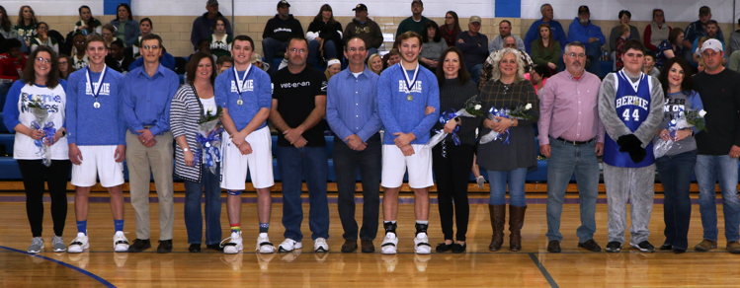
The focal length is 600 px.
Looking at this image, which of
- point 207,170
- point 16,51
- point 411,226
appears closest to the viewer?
point 207,170

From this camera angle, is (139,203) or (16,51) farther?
(16,51)

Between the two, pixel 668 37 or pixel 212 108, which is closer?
pixel 212 108

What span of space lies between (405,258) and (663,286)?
168 cm

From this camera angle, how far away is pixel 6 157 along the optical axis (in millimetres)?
7750

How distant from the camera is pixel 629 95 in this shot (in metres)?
4.47

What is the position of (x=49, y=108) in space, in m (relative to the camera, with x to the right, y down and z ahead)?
(-2.40, -0.26, 4.52)

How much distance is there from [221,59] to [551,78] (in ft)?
9.17

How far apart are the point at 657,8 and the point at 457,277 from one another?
28.8 feet

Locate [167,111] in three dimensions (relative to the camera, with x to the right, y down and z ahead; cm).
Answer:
(-152, -24, 452)

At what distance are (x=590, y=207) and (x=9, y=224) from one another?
5171 millimetres

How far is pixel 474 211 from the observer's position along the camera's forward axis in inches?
254

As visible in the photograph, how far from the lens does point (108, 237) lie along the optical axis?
5.07 meters

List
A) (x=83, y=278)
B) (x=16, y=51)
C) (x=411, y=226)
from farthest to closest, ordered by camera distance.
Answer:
(x=16, y=51) > (x=411, y=226) > (x=83, y=278)

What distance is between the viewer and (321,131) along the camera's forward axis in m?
4.59

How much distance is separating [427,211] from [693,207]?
3797 mm

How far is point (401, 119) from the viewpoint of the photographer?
14.4ft

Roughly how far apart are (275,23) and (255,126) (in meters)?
5.53

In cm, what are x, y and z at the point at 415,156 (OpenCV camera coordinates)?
(33, 9, 441)

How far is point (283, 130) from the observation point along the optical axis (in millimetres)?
4516

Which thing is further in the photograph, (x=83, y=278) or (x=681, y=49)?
(x=681, y=49)

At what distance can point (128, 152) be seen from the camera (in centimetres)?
452

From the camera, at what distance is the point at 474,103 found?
171 inches
